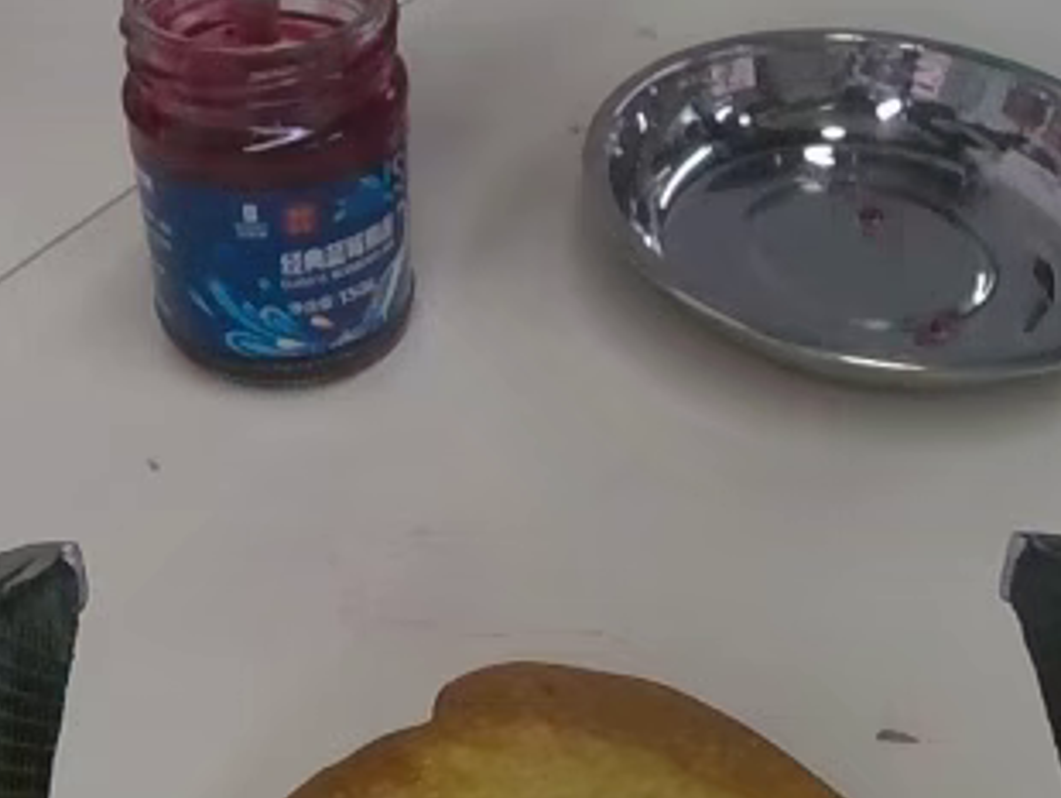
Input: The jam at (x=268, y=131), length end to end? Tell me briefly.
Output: 7 cm end to end.
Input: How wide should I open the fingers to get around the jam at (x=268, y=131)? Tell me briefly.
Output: 5 cm
